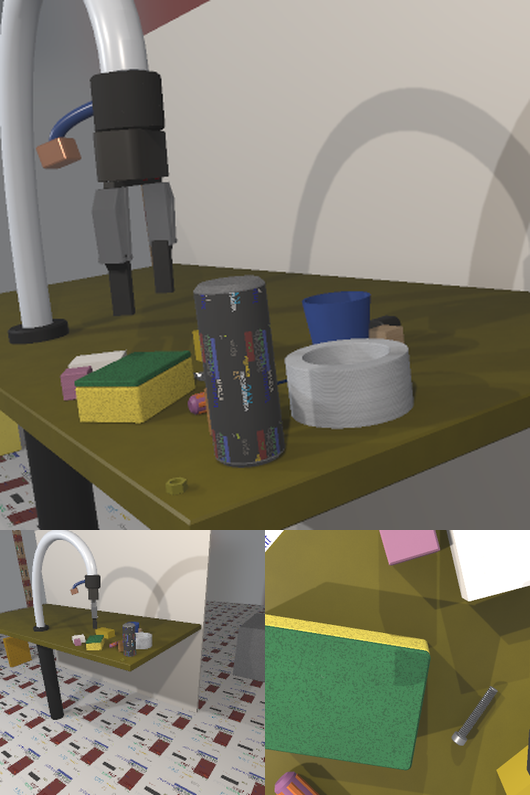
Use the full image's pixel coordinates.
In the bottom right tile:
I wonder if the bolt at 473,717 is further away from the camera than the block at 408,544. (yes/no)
Yes.
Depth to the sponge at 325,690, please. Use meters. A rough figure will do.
Somewhere near 0.21 m.
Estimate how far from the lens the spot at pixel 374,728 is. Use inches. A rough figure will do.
It's roughly 8 in from the lens.
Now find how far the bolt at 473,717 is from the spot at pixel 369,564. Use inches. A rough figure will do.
That's roughly 4 in.
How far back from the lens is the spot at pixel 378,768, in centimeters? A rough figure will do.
Approximately 26 cm.
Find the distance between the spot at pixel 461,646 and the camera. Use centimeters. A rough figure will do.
24 cm from the camera.
